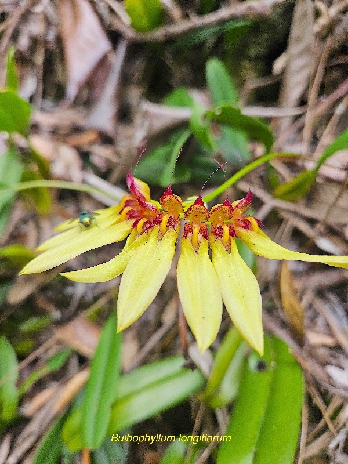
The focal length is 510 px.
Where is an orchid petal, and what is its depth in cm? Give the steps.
Pixel: (239, 292)
Edge pixels: (219, 240), (261, 354)
Size in pixels = sqrt((261 - 219)^2 + (354 - 240)^2) = 121 px
Physical size ≈ 2.7 cm
Depth = focal length * physical size / size in pixels = 510 * 2.7 / 121 = 11.4 cm
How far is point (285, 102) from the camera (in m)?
0.18
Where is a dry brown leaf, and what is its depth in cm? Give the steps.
Pixel: (291, 303)
Edge pixels: (283, 262), (301, 344)
Size in pixels = sqrt((301 - 283)^2 + (344 - 262)^2) = 84 px
Physical size ≈ 2.3 cm
Depth = focal length * physical size / size in pixels = 510 * 2.3 / 84 = 14.0 cm
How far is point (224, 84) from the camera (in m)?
0.17
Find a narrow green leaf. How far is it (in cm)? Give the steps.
Pixel: (102, 385)
Edge pixels: (90, 448), (115, 314)
Size in pixels = sqrt((115 - 90)^2 + (448 - 314)^2) = 136 px
Physical size ≈ 3.7 cm
Depth = focal length * physical size / size in pixels = 510 * 3.7 / 136 = 13.9 cm
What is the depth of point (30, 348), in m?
0.15
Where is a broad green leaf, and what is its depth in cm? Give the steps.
Pixel: (141, 397)
Edge pixels: (63, 438), (198, 371)
Size in pixels = sqrt((198 - 63)^2 + (438 - 371)^2) = 151 px
Physical size ≈ 4.0 cm
Depth = focal length * physical size / size in pixels = 510 * 4.0 / 151 = 13.5 cm
